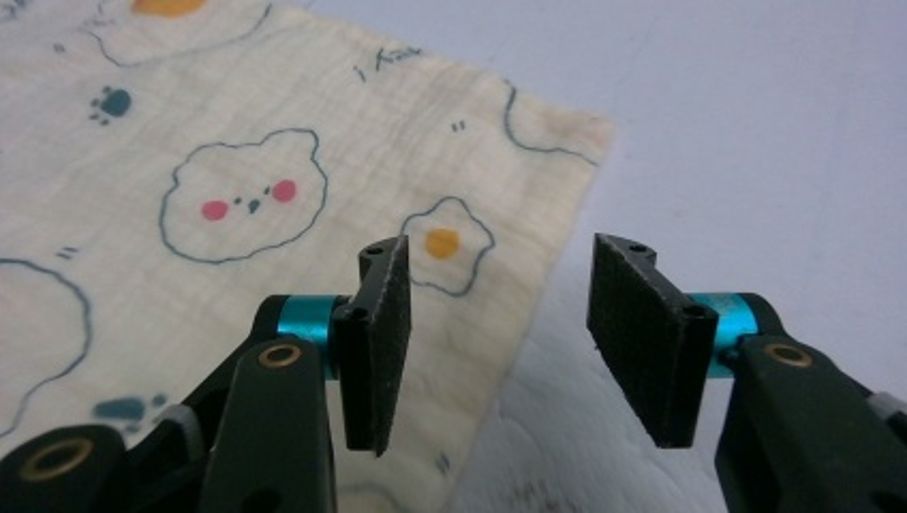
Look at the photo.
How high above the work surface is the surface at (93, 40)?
It's 0.0 cm up.

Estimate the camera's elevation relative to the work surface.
It's 11.7 cm up.

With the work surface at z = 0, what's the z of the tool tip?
I'd estimate 1.6 cm.

